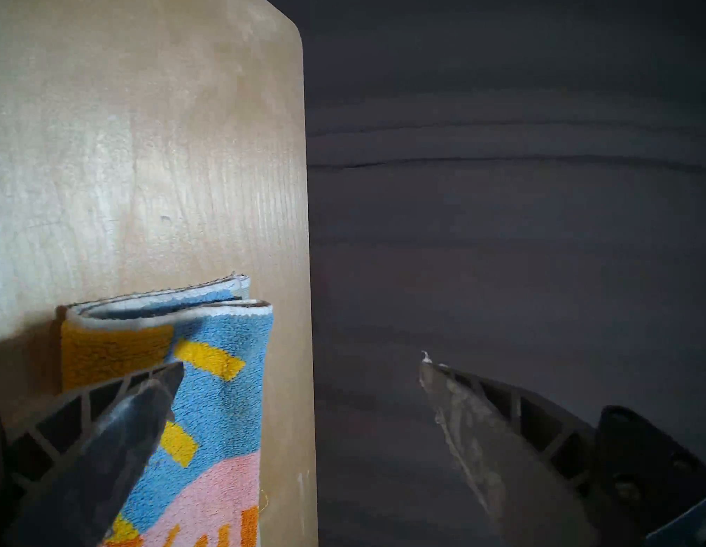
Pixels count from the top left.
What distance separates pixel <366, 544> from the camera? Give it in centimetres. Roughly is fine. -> 108cm.
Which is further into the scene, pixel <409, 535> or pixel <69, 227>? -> Pixel <409, 535>.
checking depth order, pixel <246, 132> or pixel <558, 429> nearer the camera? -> Pixel <558, 429>.
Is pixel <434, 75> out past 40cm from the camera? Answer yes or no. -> Yes.
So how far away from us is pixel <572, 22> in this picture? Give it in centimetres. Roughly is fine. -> 64cm.
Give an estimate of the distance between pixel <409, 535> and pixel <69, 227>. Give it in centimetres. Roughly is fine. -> 128cm.
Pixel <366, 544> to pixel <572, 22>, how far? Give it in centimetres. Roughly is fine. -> 159cm.
